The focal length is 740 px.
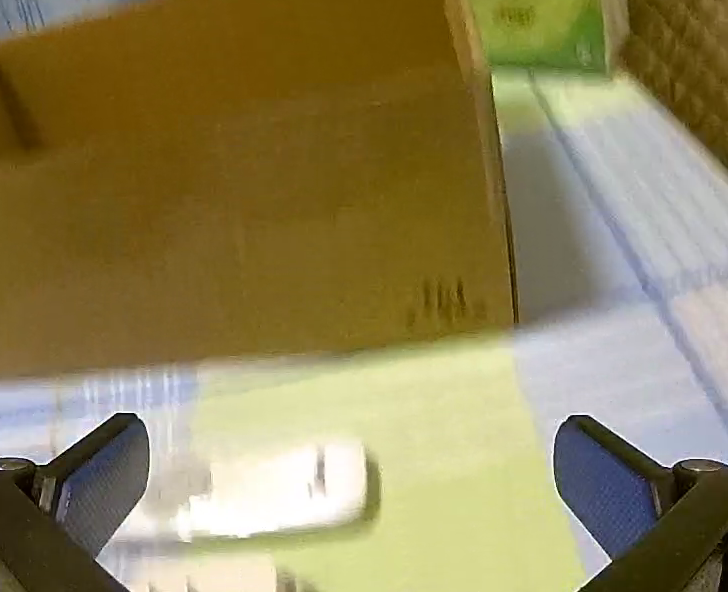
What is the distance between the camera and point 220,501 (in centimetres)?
27.5

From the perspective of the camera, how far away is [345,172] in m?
0.277

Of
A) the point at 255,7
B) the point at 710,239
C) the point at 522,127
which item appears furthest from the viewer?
the point at 522,127

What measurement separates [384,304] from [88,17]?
28.9 centimetres

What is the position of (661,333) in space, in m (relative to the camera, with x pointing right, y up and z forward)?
(0.132, -0.018, 0.314)

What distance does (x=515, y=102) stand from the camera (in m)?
0.503

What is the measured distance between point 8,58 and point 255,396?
312 millimetres

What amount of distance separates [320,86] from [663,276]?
252 mm

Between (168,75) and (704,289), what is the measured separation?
354 mm

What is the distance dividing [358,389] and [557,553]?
0.391 ft

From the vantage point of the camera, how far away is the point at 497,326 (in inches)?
12.98

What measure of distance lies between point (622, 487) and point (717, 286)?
0.262 metres

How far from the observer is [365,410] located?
12.51 inches

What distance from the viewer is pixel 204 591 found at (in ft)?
0.669

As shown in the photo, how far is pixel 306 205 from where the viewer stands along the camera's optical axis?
0.945 feet

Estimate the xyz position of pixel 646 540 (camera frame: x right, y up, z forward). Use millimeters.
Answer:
(31, -27, 75)

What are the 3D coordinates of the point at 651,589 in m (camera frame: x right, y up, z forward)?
(0.028, -0.029, 0.066)

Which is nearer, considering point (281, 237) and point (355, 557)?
point (355, 557)

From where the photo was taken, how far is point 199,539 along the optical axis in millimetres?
276

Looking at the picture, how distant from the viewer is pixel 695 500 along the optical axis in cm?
8.3

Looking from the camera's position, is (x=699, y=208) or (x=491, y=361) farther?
(x=699, y=208)

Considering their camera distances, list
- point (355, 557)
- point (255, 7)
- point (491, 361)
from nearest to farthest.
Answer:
point (355, 557) → point (491, 361) → point (255, 7)

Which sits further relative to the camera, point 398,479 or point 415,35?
point 415,35
